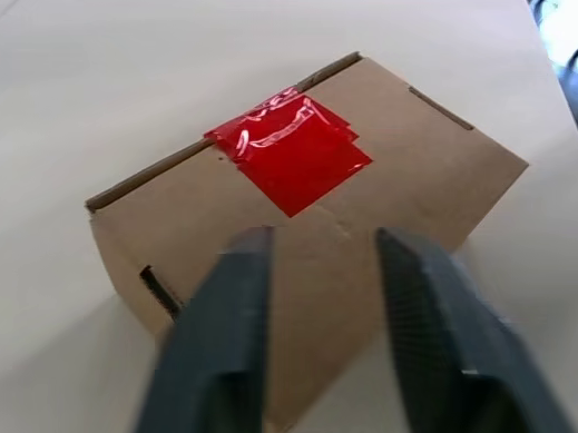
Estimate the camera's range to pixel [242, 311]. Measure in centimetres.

6.5 cm.

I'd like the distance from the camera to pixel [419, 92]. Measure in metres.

0.182 m.

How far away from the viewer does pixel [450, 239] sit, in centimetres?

13.8 cm.

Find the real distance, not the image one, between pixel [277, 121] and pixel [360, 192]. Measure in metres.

0.042 m.

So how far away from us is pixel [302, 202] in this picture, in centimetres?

13.9 cm.

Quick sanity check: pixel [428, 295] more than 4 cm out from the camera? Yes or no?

Yes.

